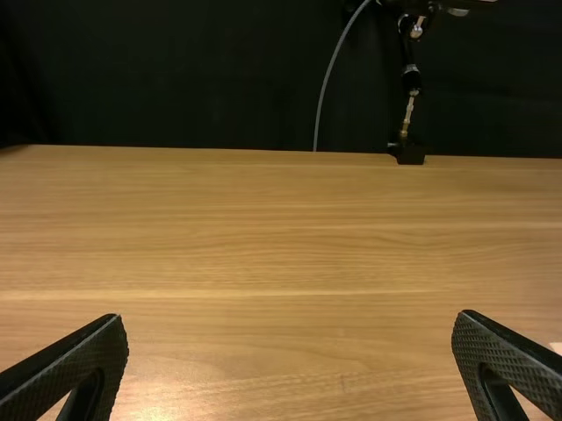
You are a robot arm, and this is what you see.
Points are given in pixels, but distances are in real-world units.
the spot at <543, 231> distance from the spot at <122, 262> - 19.3 inches
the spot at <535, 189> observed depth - 21.1 inches
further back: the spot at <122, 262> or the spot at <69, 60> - the spot at <69, 60>
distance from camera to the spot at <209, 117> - 25.0 inches
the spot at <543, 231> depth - 16.7 inches
